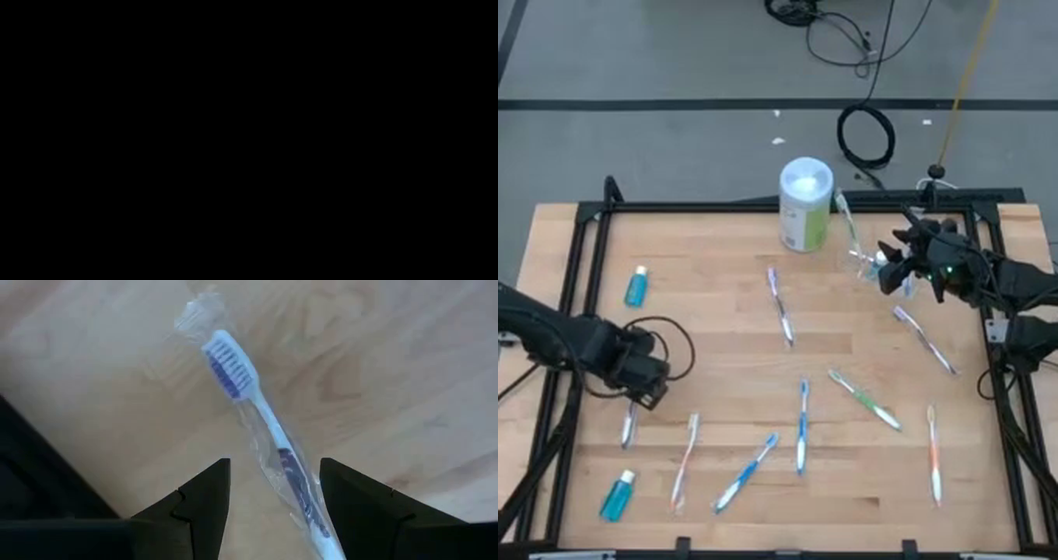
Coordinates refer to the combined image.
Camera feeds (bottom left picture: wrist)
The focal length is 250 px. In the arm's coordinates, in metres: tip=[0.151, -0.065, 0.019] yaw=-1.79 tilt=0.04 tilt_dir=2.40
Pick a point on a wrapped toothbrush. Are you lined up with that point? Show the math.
Wrapped toothbrush: at (260, 424)
Spot straight below the gripper: (271, 436)
Offset right in the image ≈ -0.005 m
Offset up in the image ≈ 0.006 m
Image right, in the arm's axes = (cos(yaw), sin(yaw)) = (cos(-1.79), sin(-1.79)) = (-0.217, -0.976)
Image up, in the arm's axes = (-sin(yaw), cos(yaw)) = (0.976, -0.217)
Move = offset right × image right + offset up × image up = -0.005 × (-0.217, -0.976) + 0.006 × (0.976, -0.217) = (0.007, 0.004) m
Target = tip + move = (0.151, -0.065) + (0.007, 0.004) = (0.158, -0.061) m
Distance to move = √(0.007² + 0.004²) = 0.008 m
Lined up (within 0.02 m)? 0.008 < 0.02, so yes
